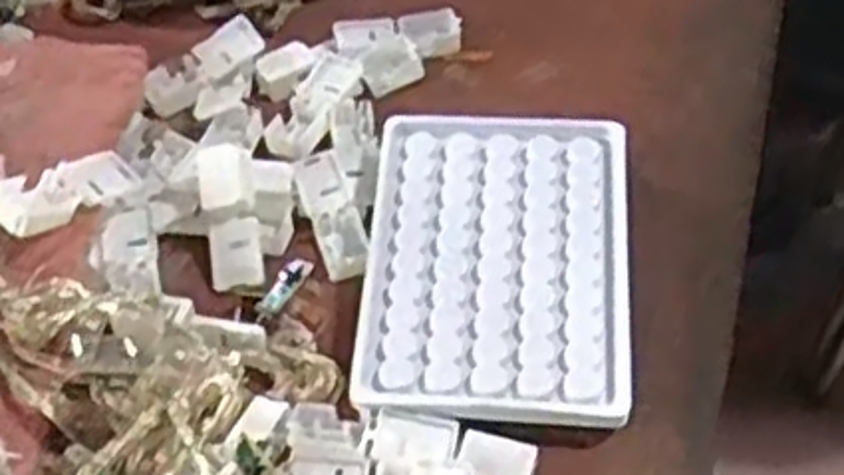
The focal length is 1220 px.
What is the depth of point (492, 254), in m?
0.435
